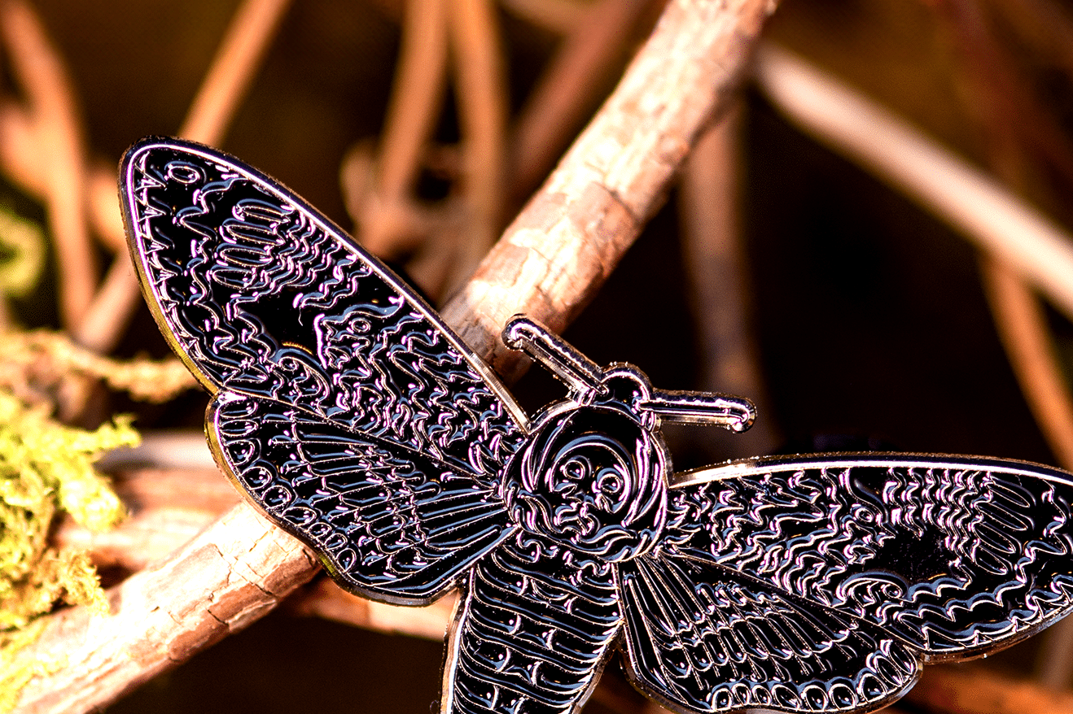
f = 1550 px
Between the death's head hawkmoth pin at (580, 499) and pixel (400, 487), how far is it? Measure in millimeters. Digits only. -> 7
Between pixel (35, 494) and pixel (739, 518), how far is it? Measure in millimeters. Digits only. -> 30
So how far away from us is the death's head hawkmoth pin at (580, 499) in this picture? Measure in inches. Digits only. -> 2.5
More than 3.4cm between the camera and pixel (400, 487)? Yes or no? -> Yes
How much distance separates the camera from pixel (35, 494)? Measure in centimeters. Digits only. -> 6.6
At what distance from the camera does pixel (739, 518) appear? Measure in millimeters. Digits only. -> 65
